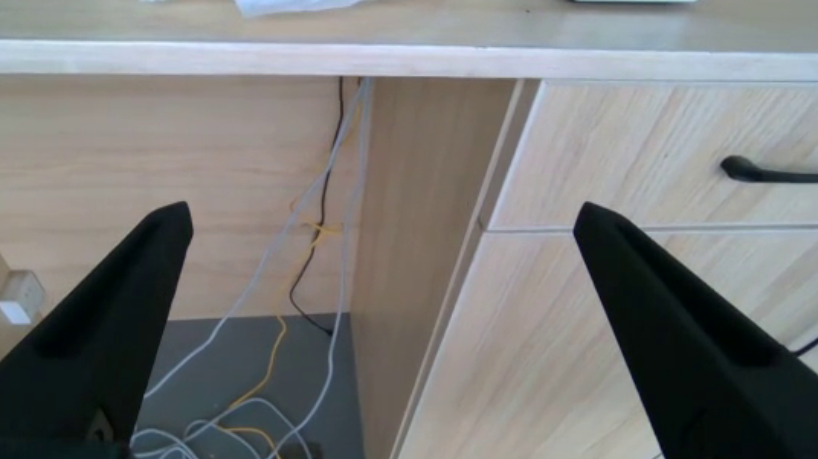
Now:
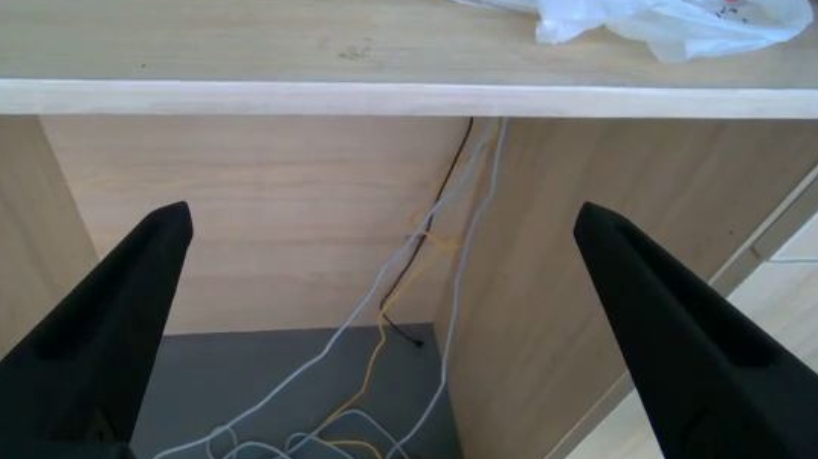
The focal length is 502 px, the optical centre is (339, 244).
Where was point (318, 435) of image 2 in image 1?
[218, 422]
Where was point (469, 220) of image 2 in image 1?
[359, 208]
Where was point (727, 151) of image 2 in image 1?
[461, 120]
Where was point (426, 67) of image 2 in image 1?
[4, 26]
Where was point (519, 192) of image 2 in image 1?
[378, 177]
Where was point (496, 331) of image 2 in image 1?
[373, 318]
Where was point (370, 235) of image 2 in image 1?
[264, 223]
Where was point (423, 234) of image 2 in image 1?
[317, 222]
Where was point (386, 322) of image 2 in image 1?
[295, 312]
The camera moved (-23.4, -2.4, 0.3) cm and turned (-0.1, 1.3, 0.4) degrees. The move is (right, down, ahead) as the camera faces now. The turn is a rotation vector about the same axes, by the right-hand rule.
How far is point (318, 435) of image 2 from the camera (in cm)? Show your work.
In image 1: (218, 422)
Lens distortion: small
With the camera's turn undone = (218, 422) rotated by (0.1, -1.3, -0.4) degrees = (207, 423)
Shift in x = 207 − 318 = -111 px
Pixels from centre = 207 − 339 = -132 px
Depth = (focal length × move right − pixels from centre × move ahead) / shift = (502 × (-23.4) − (-132) × 0.3) / (-111) = (-11746.8 − (-39.6)) / (-111) = -11707.2 / (-111) = 105.5 cm
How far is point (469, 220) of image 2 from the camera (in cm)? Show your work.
In image 1: (359, 208)
Lens distortion: small
With the camera's turn undone = (359, 208) rotated by (0.1, -1.3, -0.4) degrees = (347, 207)
Shift in x = 347 − 469 = -122 px
Pixels from centre = 347 − 339 = 8 px
Depth = (focal length × move right − pixels from centre × move ahead) / shift = (502 × (-23.4) − 8 × 0.3) / (-122) = (-11746.8 − 2.4) / (-122) = -11749.2 / (-122) = 96.3 cm
